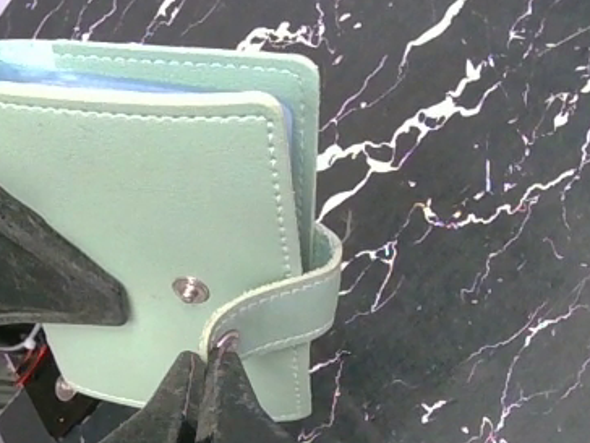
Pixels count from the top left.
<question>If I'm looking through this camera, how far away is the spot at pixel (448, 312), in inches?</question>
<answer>14.8</answer>
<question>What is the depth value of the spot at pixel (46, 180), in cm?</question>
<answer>15.0</answer>
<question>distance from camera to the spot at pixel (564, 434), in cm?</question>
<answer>33.6</answer>
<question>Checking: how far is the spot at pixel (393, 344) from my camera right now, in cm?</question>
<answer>38.6</answer>
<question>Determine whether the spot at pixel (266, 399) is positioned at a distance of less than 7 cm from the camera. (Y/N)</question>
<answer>N.</answer>
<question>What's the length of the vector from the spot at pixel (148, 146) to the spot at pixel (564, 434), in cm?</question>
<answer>27.9</answer>
